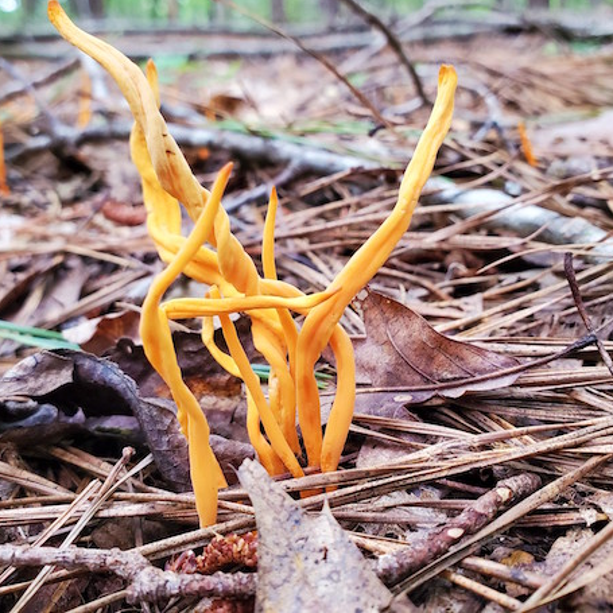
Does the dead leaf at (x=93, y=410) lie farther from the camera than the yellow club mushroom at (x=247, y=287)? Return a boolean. True
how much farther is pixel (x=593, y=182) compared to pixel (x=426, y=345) 6cm
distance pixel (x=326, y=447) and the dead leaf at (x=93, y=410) 5cm
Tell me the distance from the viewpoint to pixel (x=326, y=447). 14cm
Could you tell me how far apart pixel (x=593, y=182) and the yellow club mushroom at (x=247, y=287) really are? 13cm
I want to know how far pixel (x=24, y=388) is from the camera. 15cm
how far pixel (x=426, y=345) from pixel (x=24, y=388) 7cm
